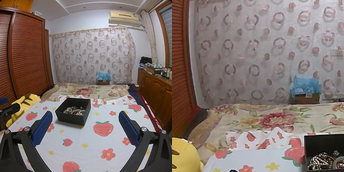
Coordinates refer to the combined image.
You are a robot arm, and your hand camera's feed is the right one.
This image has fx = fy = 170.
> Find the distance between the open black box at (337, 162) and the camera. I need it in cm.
31.0 centimeters from the camera.
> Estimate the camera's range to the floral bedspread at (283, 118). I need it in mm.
Somewhere near 1285 millimeters.
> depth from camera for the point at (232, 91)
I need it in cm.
231.6 centimeters.
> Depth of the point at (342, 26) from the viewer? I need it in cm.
Its depth is about 193.0 centimeters.
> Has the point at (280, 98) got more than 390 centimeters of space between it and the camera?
no
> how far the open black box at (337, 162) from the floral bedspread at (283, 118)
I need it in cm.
roughly 97.9 centimeters
